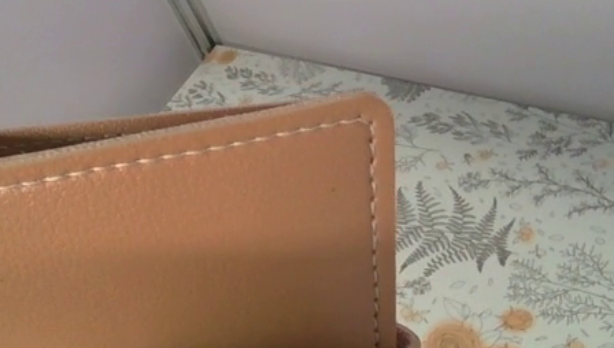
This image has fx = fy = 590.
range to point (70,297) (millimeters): 79
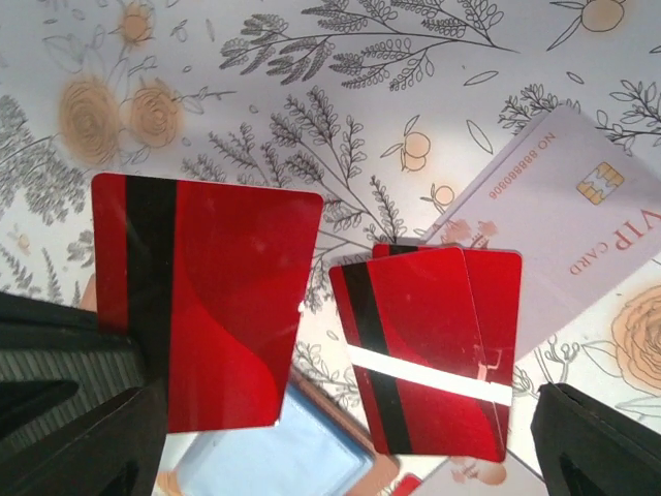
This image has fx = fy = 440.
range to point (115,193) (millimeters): 102
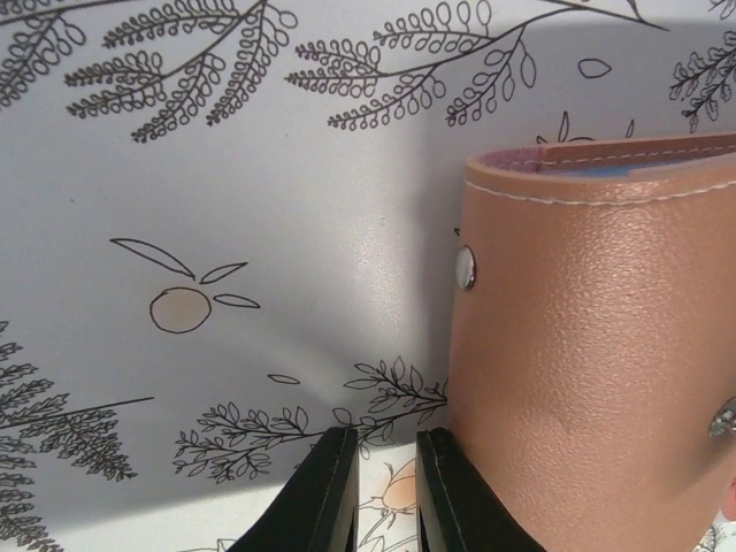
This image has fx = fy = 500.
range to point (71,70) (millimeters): 59
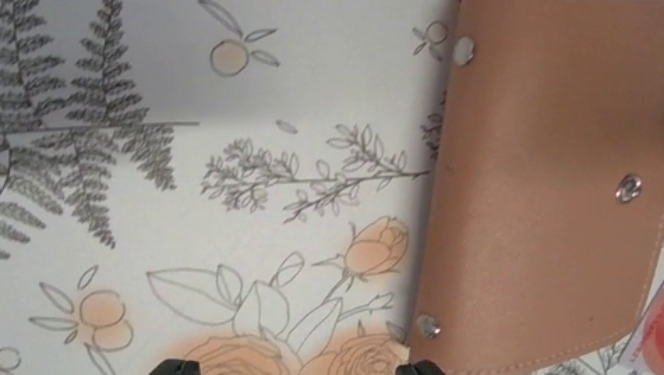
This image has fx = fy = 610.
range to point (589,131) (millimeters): 153
